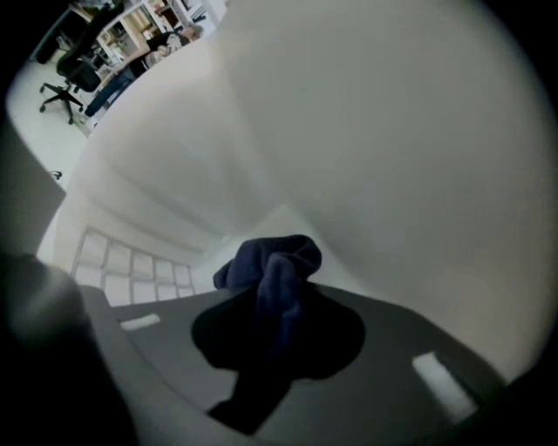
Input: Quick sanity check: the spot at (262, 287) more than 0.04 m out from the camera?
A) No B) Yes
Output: B)
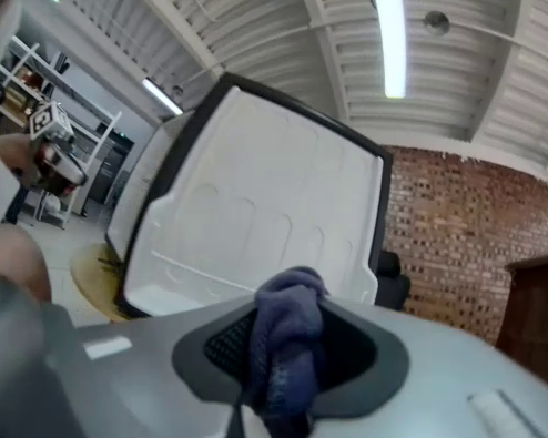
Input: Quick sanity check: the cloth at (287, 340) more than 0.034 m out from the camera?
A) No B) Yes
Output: B)
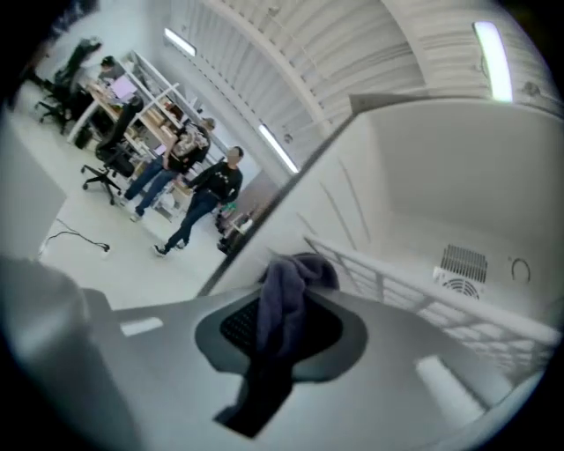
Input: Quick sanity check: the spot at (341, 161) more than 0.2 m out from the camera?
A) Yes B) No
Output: B)
